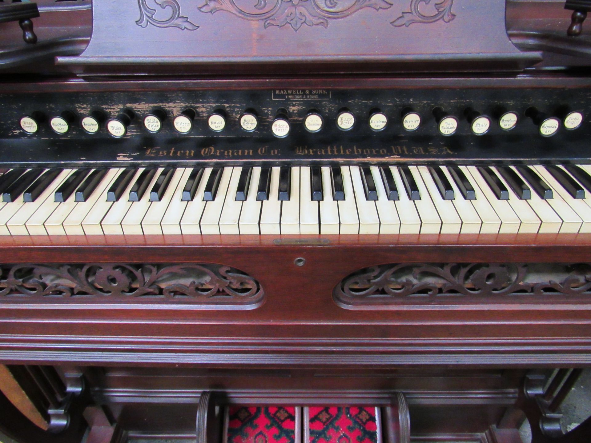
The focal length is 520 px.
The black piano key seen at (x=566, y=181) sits 665 mm from the camera.
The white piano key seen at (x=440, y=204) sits 644 mm from the camera.
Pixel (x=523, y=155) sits 708 mm from the camera.
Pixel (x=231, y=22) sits 646 mm from the camera.
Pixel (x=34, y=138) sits 724 mm from the camera.
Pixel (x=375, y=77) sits 670 mm from the camera.
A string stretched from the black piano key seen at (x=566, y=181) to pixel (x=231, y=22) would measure 473 mm.
